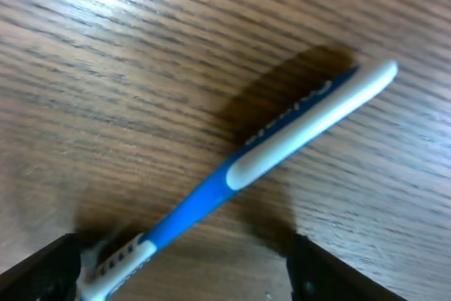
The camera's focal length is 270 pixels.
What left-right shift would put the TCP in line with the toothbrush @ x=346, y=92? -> 0.040 meters to the right
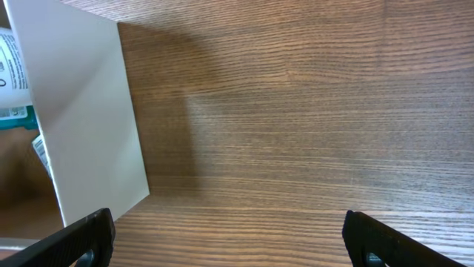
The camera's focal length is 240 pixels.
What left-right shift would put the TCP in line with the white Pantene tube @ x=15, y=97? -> 0.149 meters to the left
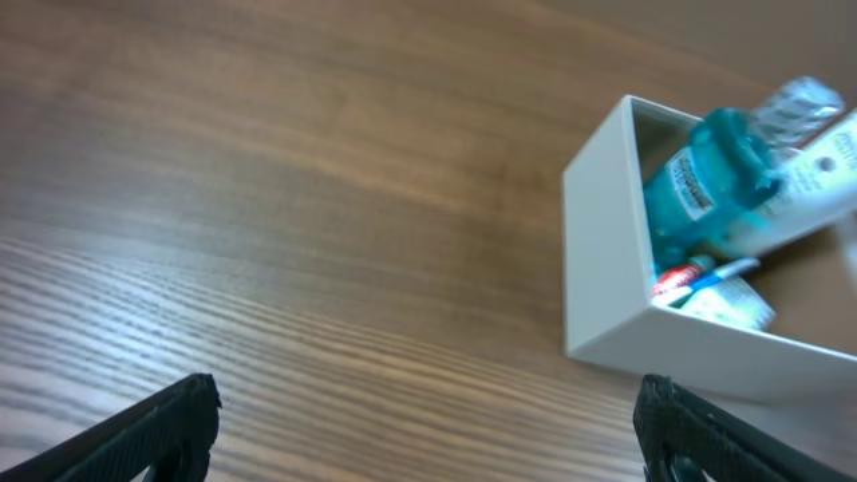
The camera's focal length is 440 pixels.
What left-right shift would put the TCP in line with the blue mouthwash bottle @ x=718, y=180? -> 0.198 meters to the right
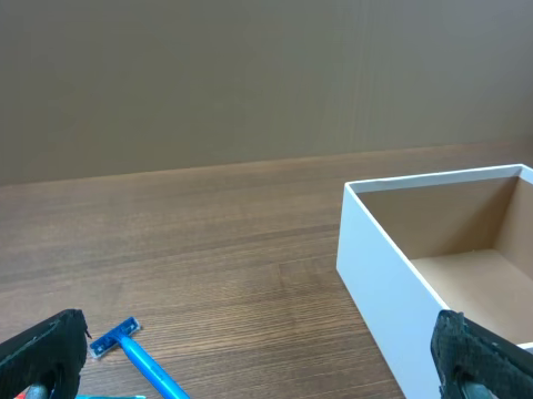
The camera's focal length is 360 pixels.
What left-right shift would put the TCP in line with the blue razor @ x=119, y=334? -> 0.117 meters to the left
